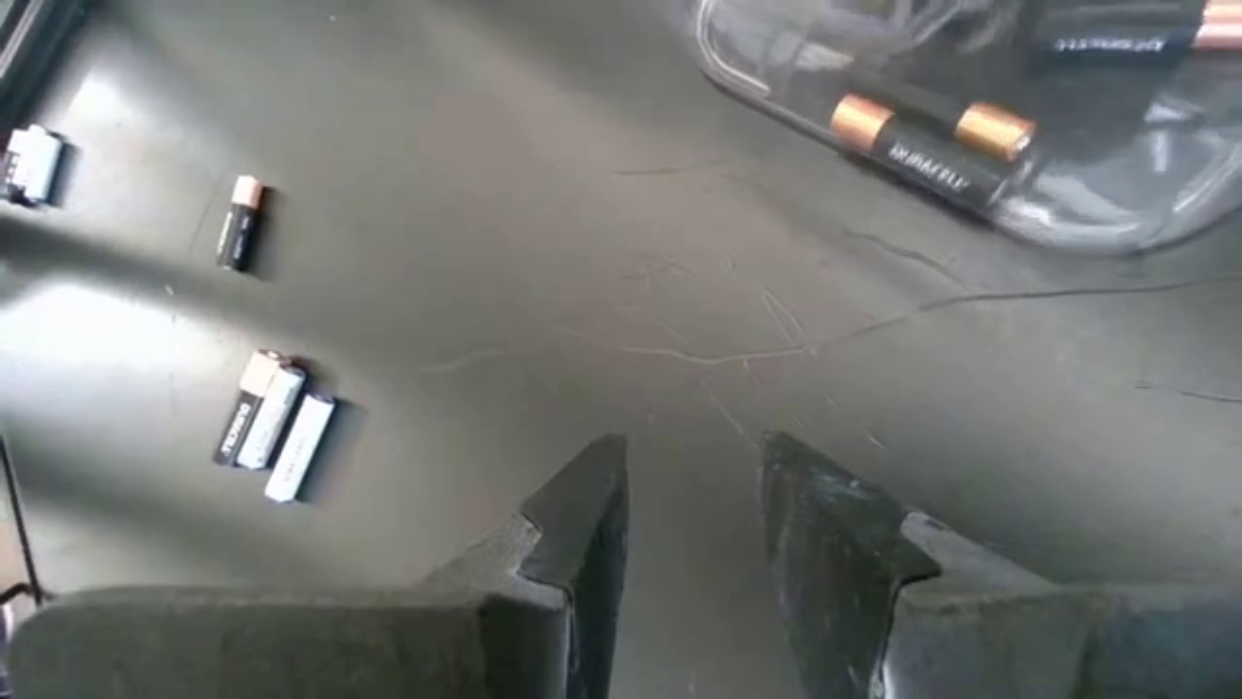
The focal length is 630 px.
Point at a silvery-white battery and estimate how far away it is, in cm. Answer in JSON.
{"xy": [317, 408], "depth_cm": 23.7}
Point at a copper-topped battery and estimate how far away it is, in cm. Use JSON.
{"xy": [860, 117], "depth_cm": 16.4}
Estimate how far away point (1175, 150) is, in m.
0.13
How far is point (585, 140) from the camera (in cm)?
21.1
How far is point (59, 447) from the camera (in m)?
0.34
